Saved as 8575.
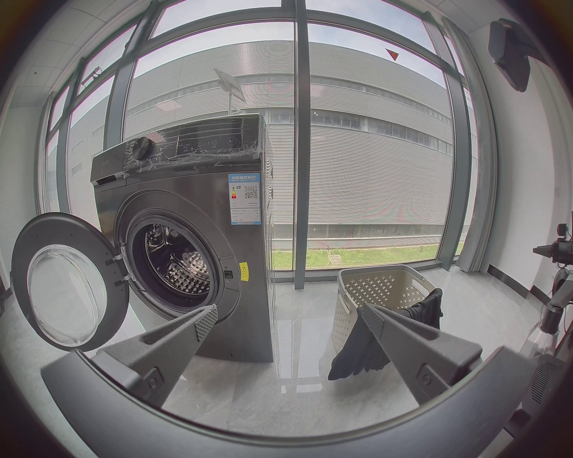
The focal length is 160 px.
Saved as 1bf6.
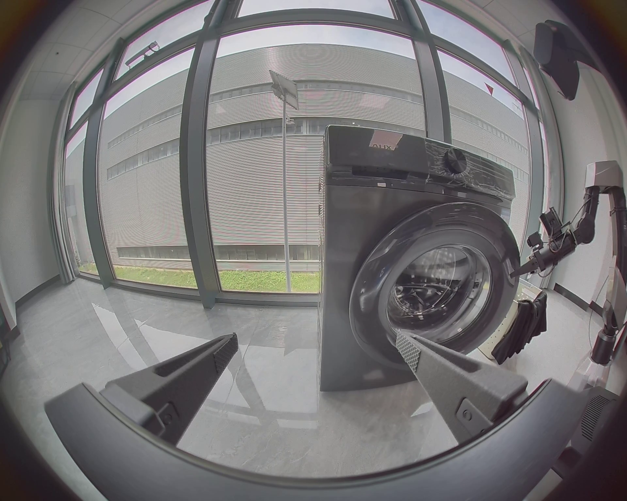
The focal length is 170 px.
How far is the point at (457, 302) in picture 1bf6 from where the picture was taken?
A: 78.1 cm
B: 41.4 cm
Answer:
B
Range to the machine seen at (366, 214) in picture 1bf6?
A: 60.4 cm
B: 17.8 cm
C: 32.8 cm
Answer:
C
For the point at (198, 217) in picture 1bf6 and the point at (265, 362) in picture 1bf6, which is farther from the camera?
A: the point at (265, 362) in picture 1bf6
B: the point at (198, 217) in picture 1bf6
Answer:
B
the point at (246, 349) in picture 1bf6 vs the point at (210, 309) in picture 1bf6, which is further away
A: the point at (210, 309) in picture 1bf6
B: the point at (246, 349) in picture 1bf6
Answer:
A
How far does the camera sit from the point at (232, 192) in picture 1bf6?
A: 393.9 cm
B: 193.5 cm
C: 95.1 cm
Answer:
C
